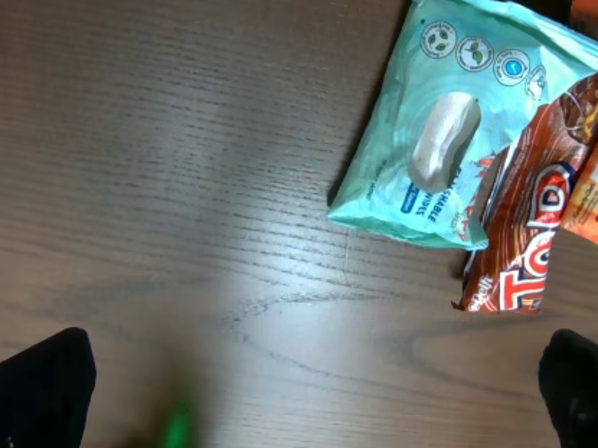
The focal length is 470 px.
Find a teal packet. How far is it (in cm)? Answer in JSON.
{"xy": [487, 59], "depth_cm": 17.9}
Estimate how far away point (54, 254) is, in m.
0.260
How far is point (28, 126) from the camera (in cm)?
22.4
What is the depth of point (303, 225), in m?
0.256
